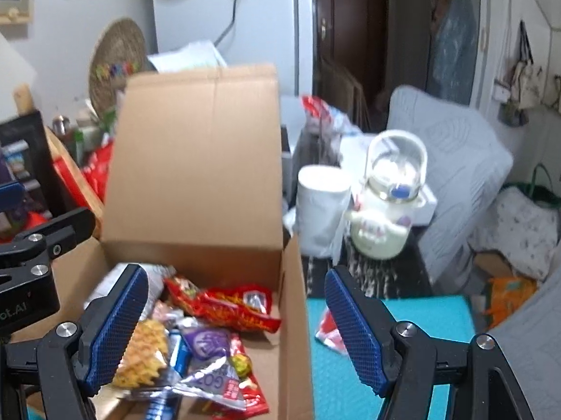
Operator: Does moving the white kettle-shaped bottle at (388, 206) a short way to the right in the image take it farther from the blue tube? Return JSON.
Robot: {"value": "yes"}
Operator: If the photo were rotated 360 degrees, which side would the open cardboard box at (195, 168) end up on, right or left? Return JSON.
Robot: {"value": "left"}
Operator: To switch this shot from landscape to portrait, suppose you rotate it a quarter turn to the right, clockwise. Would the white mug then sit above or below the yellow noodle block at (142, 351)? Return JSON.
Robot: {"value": "below"}
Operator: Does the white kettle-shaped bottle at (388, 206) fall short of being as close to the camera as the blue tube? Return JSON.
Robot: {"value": "yes"}
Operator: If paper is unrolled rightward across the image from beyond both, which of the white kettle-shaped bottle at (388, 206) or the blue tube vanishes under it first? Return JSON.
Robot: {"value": "the blue tube"}
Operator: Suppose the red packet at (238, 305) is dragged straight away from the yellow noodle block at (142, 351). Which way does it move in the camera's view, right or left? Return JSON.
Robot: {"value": "right"}
